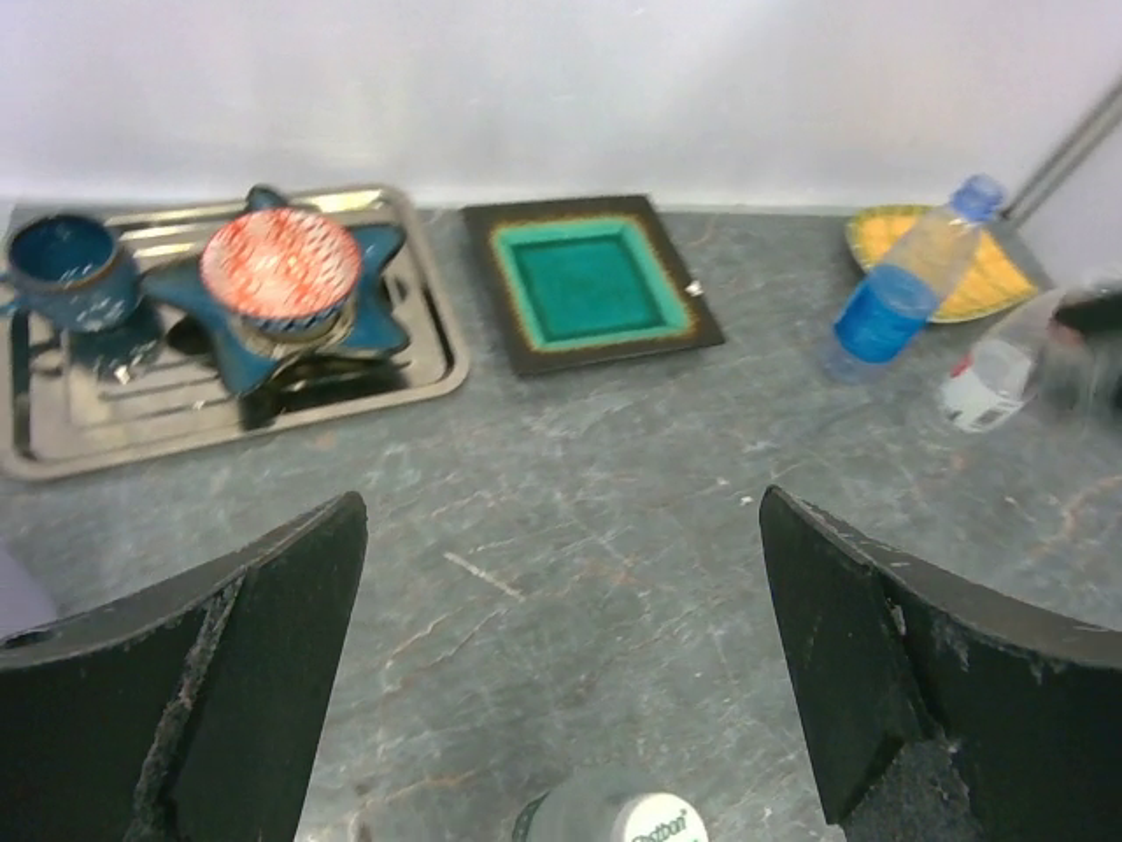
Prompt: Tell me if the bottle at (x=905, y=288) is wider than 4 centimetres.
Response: Yes

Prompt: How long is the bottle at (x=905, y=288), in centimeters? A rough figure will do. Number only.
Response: 22

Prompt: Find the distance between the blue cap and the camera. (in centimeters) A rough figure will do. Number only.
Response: 51

